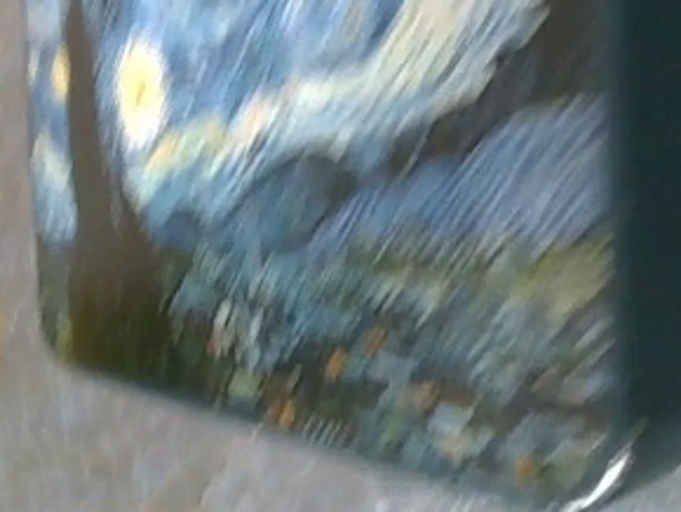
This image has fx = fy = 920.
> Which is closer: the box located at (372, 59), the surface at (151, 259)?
the box located at (372, 59)
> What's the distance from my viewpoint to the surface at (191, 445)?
34.3cm
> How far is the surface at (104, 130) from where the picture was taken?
19.9cm
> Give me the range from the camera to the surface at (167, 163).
17.7cm
